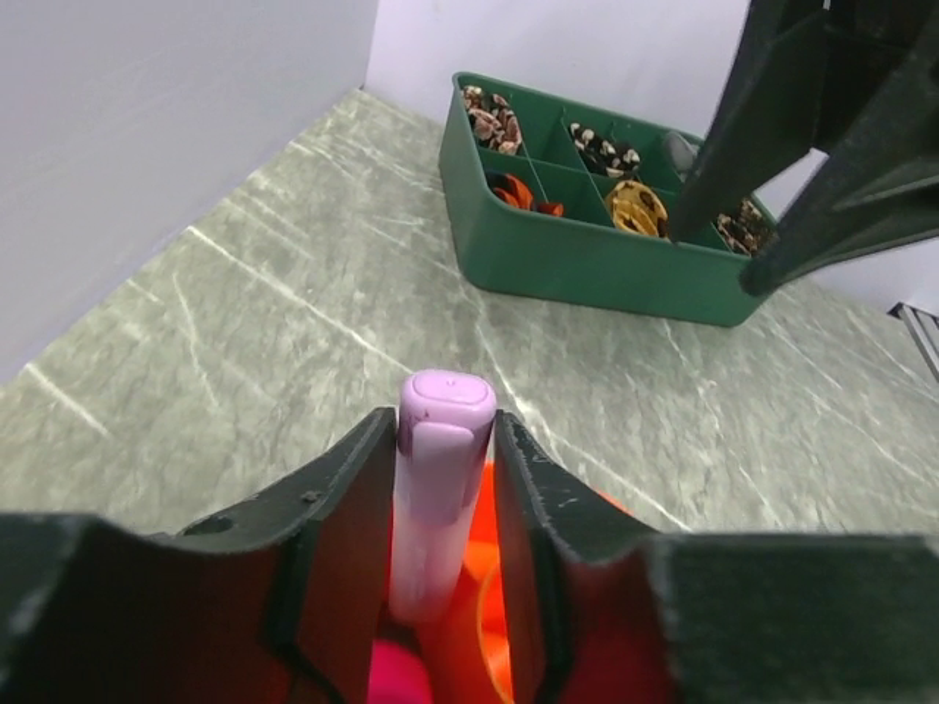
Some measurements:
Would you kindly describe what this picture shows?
A dark gripper has a lilac, rod-shaped object between its fingers, with orange items below it and a green divided box of patterned fabric pieces on a grey-green marbled surface behind.
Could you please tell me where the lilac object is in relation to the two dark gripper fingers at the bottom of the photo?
Between the two fingers
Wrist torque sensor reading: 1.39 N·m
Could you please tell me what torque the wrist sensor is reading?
The wrist torque sensor reads 1.39 N·m.
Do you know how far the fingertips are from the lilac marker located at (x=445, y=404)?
About 1.1 centimeters
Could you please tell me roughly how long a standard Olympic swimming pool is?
50 metres
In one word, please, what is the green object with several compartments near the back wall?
Box
